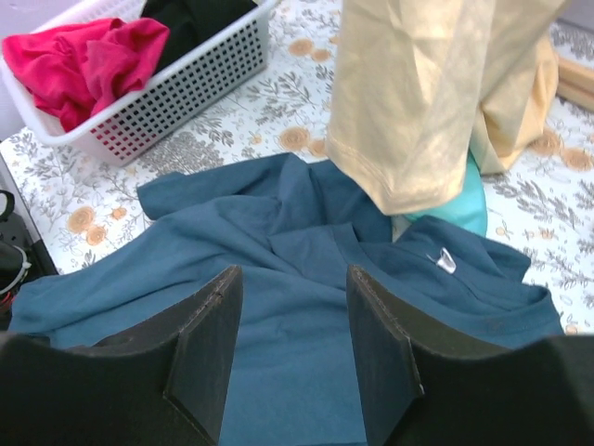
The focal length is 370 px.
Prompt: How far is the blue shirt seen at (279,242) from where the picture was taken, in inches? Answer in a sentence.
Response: It's 13.9 in away.

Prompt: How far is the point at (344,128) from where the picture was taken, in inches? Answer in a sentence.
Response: It's 8.5 in away.

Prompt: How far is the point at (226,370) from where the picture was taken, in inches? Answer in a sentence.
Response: It's 4.6 in away.

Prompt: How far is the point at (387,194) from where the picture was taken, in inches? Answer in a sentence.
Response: It's 8.4 in away.

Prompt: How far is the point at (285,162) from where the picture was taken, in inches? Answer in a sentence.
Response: It's 16.7 in away.

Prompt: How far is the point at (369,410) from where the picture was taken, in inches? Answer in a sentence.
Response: It's 4.0 in away.

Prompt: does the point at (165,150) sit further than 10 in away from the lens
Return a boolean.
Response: true

